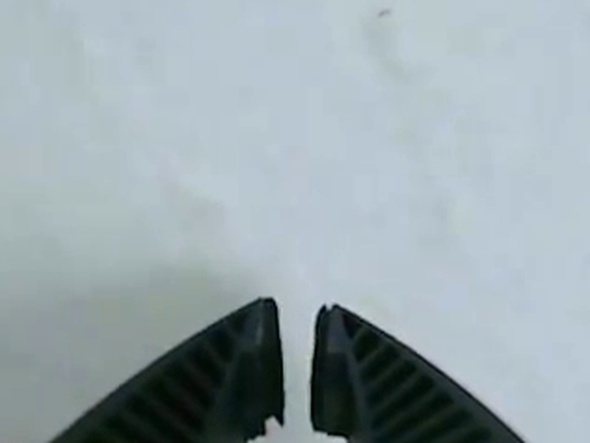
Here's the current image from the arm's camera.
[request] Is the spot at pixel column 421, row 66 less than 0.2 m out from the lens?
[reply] Yes.
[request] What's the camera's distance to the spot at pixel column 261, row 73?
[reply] 133 mm.
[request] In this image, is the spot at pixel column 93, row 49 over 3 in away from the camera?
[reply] Yes.
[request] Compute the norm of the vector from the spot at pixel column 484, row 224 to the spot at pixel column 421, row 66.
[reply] 28 mm.
